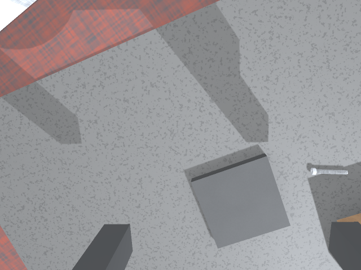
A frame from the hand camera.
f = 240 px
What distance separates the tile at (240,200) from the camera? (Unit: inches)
6.1 inches.
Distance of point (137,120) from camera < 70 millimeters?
No
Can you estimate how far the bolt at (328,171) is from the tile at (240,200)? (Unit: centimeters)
It's about 6.1 centimeters.
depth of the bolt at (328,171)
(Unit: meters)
Its depth is about 0.149 meters.
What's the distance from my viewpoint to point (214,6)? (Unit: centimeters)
Approximately 14.2 centimeters.
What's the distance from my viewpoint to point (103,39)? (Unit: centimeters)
15.5 centimeters from the camera.
